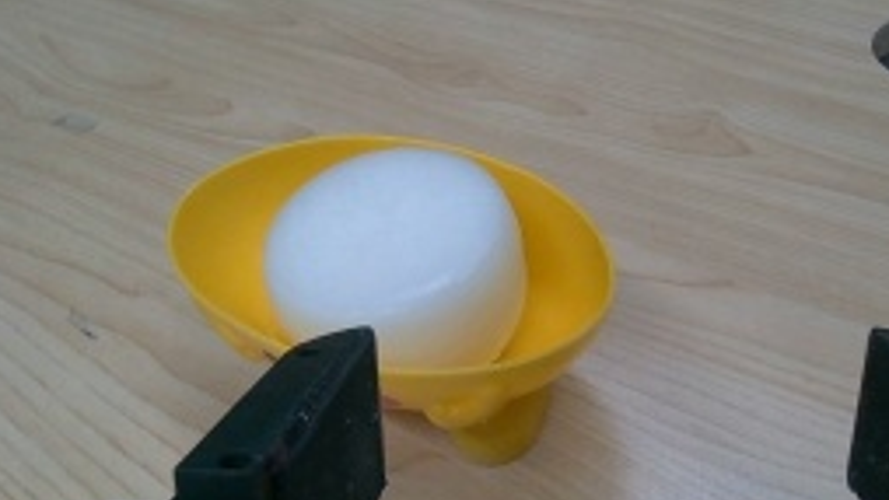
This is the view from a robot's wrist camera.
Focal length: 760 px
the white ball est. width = 63 millimetres
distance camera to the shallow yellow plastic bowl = 180 millimetres
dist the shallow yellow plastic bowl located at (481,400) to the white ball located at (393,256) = 40 millimetres
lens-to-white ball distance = 180 millimetres
